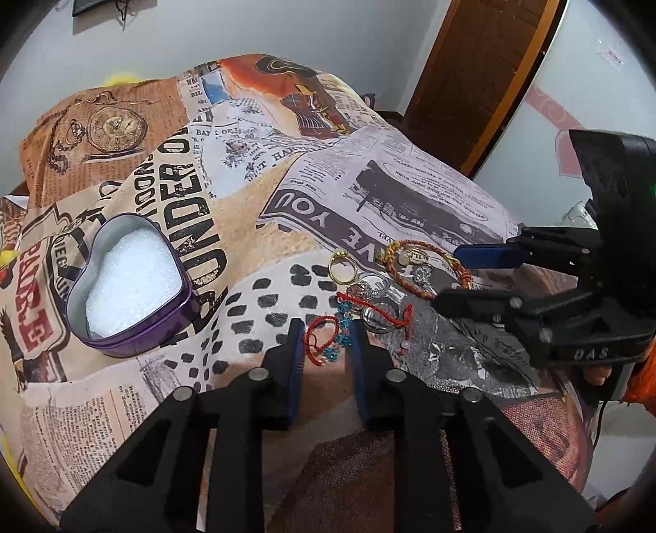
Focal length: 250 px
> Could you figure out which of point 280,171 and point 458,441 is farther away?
point 280,171
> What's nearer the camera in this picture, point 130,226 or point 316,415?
point 316,415
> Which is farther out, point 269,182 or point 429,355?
point 269,182
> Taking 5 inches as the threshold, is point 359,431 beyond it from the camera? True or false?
false
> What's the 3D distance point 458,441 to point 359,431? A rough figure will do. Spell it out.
two inches
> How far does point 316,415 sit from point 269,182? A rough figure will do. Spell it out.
seven inches
